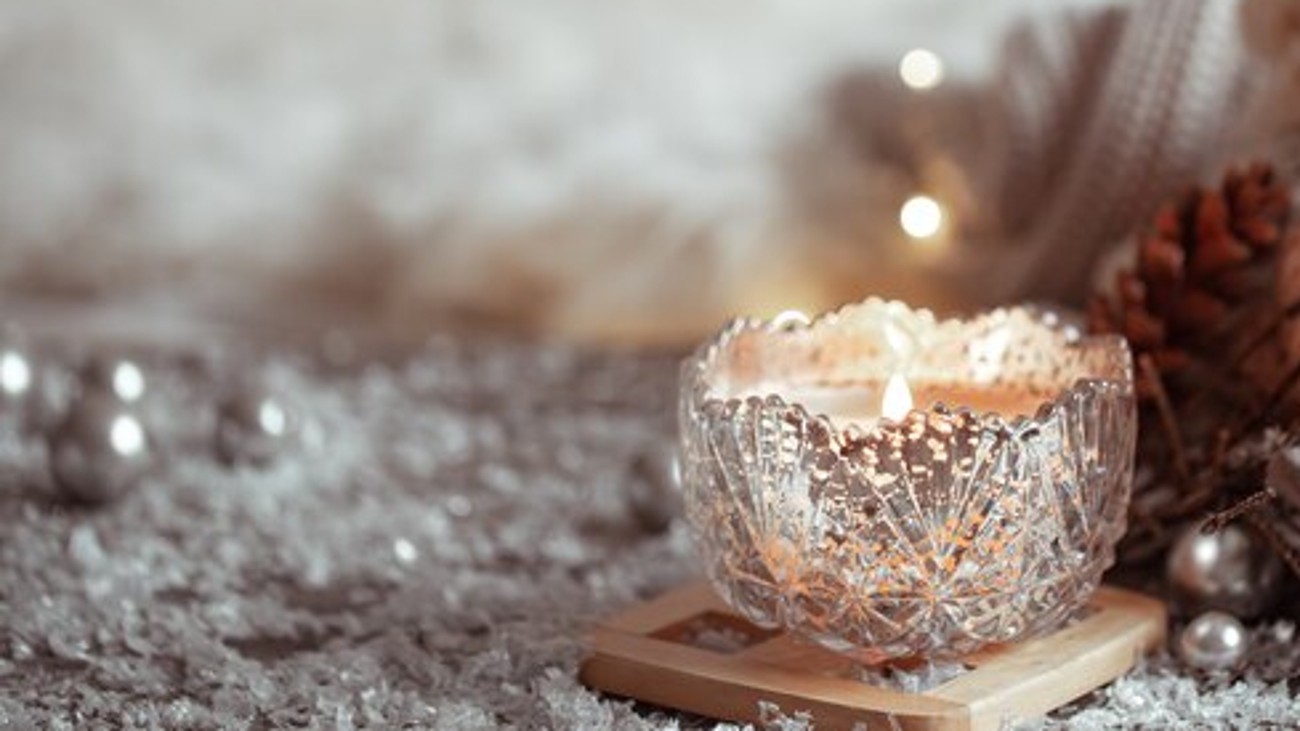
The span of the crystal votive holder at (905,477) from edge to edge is ninety-four millimetres.
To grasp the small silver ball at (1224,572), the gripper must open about twenty-seven millimetres.
